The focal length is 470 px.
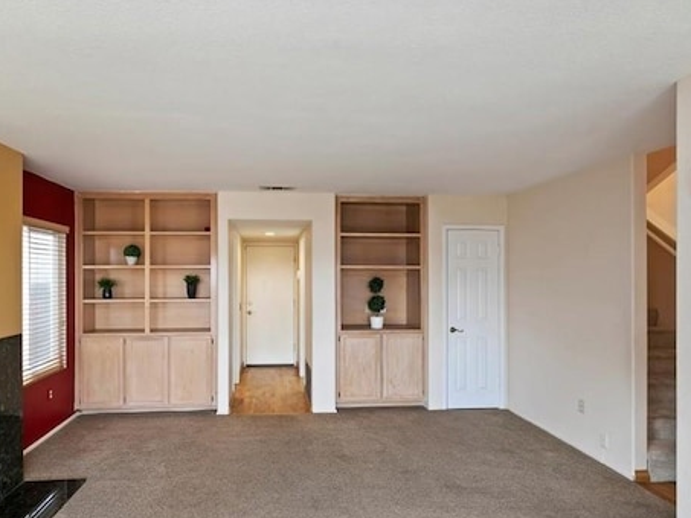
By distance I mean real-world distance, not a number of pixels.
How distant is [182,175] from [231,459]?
99.3 inches

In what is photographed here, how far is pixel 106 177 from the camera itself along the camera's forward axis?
4213 millimetres

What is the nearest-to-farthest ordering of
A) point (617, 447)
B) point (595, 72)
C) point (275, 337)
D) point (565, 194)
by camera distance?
point (595, 72) < point (617, 447) < point (565, 194) < point (275, 337)

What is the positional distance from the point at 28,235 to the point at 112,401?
2012mm

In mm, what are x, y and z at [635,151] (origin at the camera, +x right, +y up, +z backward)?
(2085, 774, -3672)

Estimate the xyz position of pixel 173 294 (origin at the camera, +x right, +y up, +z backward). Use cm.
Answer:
(-206, -43, -541)

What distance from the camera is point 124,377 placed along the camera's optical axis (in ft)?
16.1

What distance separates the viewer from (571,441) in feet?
14.3

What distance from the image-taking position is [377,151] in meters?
3.51

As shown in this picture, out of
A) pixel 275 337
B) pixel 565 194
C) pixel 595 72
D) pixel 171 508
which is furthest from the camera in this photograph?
pixel 275 337

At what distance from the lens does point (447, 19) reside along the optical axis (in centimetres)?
170

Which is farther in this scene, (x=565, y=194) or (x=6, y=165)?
(x=565, y=194)

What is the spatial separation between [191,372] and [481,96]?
407 centimetres

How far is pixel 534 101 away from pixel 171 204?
13.8 feet

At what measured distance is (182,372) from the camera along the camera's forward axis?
16.5 feet

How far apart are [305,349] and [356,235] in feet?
5.90

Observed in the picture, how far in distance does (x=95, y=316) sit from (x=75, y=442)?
160 centimetres

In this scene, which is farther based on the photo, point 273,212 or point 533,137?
point 273,212

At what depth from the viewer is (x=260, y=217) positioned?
16.9 feet

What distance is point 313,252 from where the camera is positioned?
5.29 m

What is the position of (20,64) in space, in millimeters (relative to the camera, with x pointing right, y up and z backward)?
(-1378, 823, -1903)

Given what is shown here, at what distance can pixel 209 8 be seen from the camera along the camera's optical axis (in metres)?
1.55

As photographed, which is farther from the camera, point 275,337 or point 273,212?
point 275,337
